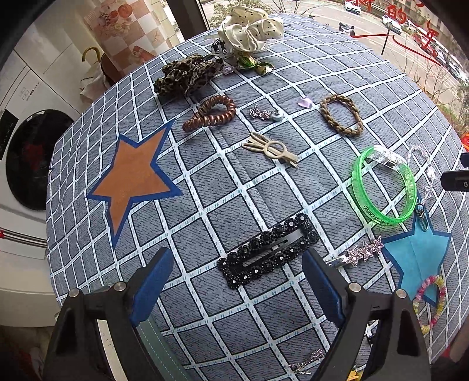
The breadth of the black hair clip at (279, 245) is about 2.9cm.
